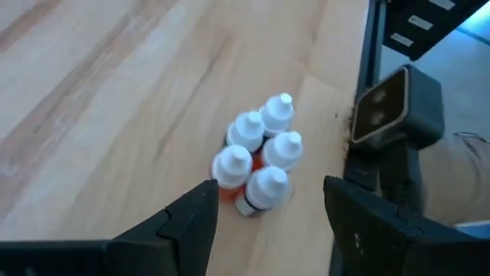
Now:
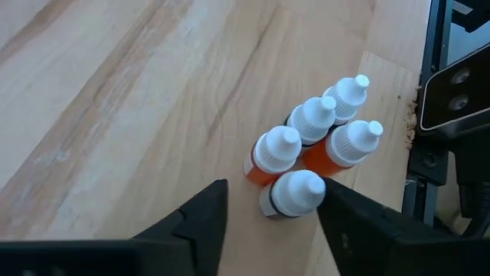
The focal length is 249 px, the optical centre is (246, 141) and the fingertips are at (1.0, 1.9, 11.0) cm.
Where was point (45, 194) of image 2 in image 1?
out of view
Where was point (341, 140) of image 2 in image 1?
[271, 150]
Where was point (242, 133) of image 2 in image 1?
[191, 146]
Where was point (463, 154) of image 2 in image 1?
[386, 163]
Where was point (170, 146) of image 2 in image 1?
[121, 158]
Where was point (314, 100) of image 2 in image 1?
[244, 115]
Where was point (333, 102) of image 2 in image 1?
[259, 116]
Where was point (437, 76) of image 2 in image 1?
[365, 96]
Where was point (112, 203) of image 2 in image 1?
[60, 215]
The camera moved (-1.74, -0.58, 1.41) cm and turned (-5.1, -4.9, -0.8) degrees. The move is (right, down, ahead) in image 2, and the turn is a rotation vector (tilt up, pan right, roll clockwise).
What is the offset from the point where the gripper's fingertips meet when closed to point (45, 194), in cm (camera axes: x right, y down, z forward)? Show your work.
Same point in image 1: out of view, so can't triangulate
Depth by eye ≈ 10.8 cm
Right of the camera ≈ -8.9 cm
Down from the camera ≈ 2.3 cm
Offset = (right, down, depth) - fingertips = (-8.9, 2.3, 10.8) - (1.0, 1.9, 11.0) = (-9.9, 0.4, -0.2) cm
Between the fingers? no
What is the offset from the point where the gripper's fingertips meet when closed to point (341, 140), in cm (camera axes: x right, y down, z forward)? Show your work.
Same point in image 1: (271, 150)
Lens distortion: small
Without the rotation = (271, 150) rotated by (5.1, 4.9, 0.8) degrees = (293, 128)
Parallax in x = 293 - 341 = -48 px
Pixels from centre = 293 - 246 = 47 px
Depth = (focal length × move right - pixels from centre × move ahead) / parallax = (249 × (-1.74) - 47 × 1.41) / (-48) = (-433.26 - 66.27) / (-48) = -499.53 / (-48) = 10.4 cm
Right of the camera = (x - centre x) × depth / focal length = (341 - 246) × 10.4 / 249 = 4.0 cm
Down from the camera = (y - centre y) × depth / focal length = (140 - 141) × 10.4 / 249 = 0.0 cm
Offset = (right, down, depth) - fingertips = (4.0, 0.0, 10.4) - (1.0, 1.9, 11.0) = (3.0, -1.9, -0.6) cm
Between the fingers? no
